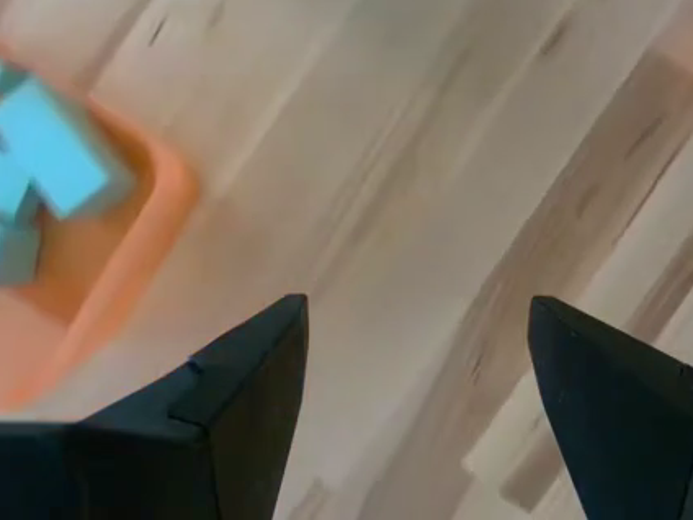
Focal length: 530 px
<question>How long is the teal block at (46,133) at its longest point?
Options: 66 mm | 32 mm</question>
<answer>66 mm</answer>
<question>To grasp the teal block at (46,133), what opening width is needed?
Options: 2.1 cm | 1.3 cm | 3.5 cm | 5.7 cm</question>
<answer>3.5 cm</answer>
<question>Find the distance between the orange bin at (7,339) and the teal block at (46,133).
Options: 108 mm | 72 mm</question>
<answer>108 mm</answer>
